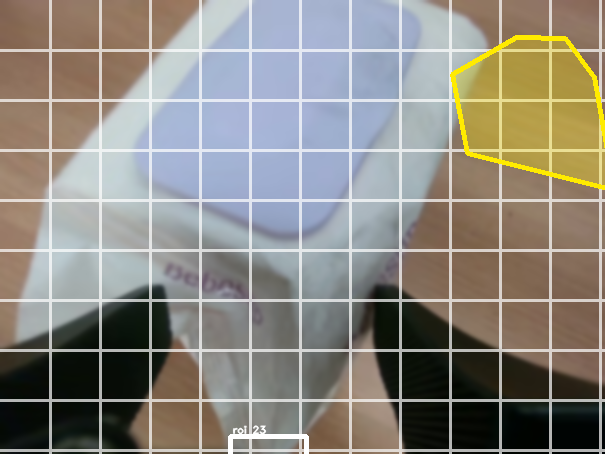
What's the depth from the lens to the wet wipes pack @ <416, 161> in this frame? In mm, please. about 124 mm
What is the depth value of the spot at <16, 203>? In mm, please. about 189 mm
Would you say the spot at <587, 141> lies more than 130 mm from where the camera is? yes
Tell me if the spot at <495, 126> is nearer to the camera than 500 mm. yes
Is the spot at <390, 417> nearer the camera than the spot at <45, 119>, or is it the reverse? the spot at <390, 417>
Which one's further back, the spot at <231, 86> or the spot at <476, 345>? the spot at <231, 86>
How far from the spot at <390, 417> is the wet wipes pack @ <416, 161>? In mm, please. about 111 mm
